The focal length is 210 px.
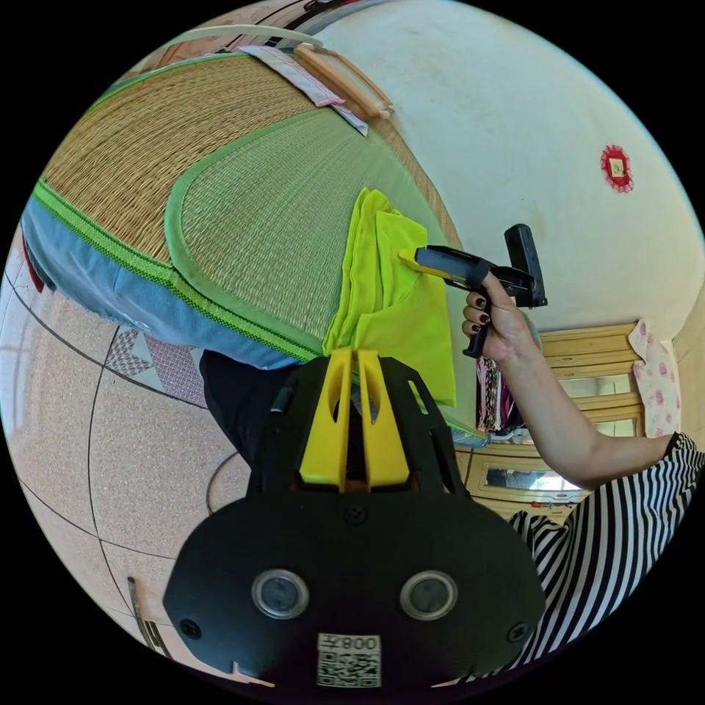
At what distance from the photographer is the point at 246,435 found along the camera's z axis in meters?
0.277

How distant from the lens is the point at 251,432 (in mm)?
268
